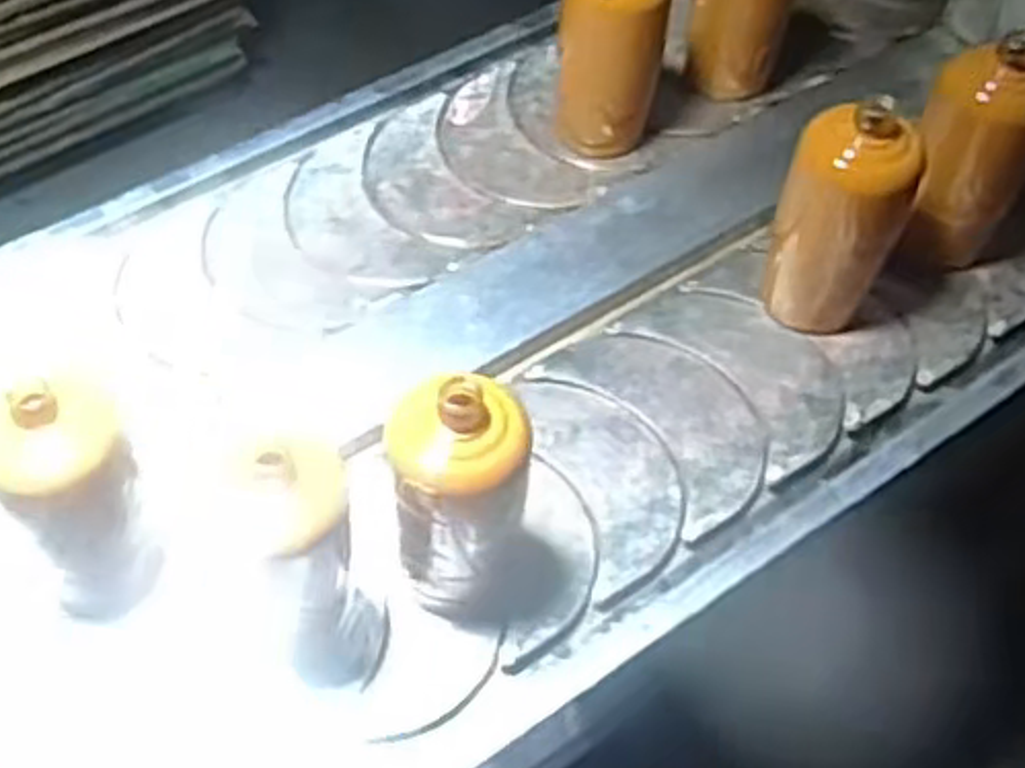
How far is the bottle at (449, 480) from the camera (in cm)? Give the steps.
Edges: (438, 374), (470, 612)
Real span ≈ 14.2 cm
Apparent span = √((470 - 438)² + (612 - 374)²) = 240 px
Focal length ≈ 1250 px
Distance from the camera = focal length × real span / apparent span = 1250 × 14.2 / 240 = 74.0 cm
